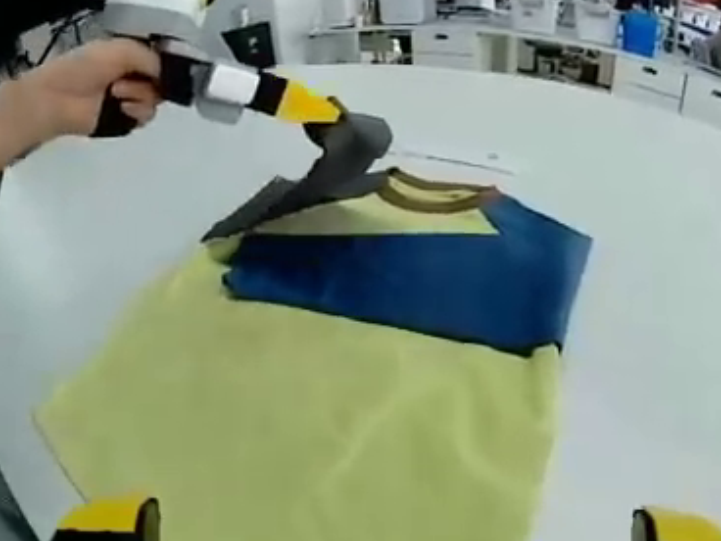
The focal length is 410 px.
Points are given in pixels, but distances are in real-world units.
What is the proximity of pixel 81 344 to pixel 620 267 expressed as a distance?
19.55 inches

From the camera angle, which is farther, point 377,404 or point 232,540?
point 377,404

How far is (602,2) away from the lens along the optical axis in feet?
5.21

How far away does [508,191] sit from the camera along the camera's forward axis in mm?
434

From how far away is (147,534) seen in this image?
0.08 m

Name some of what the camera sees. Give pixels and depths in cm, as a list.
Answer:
- white tabletop [684, 304]: 27.1 cm

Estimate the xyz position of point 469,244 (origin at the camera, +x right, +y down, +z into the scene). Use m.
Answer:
(0.095, -0.024, 0.354)

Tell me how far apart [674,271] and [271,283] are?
0.37 metres

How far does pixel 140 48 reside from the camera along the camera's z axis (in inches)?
8.06

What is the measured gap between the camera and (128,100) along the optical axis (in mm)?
227

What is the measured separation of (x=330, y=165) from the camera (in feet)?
0.97

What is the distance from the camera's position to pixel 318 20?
2.70m

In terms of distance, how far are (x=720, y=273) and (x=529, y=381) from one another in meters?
0.26

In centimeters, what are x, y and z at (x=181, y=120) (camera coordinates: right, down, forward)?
(-44.3, -37.8, 90.9)

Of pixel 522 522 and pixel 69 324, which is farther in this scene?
pixel 69 324

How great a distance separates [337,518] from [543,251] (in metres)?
0.27

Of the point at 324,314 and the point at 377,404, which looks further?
the point at 324,314

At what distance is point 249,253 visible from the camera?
376 millimetres
